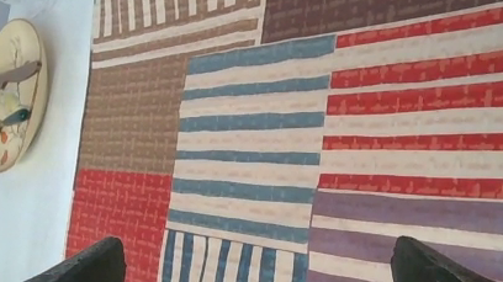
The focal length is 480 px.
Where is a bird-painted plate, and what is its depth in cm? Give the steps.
Pixel: (16, 46)
Edge pixels: (9, 21), (9, 166)
Size in the image = 166 - 21 = 145 px
Actual size ≈ 19.6 cm
Distance from the camera = focal length × actual size / size in the image = 480 × 19.6 / 145 = 64.9 cm
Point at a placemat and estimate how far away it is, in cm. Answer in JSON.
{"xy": [380, 70], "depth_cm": 29.6}
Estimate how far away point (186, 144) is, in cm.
40.7
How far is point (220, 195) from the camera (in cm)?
37.6
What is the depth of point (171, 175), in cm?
41.7
